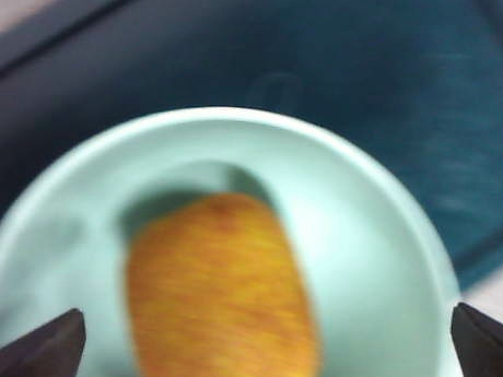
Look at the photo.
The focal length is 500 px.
In camera coordinates, the bowl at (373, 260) has a depth of 16 cm.
The bowl is positioned to the gripper's right.
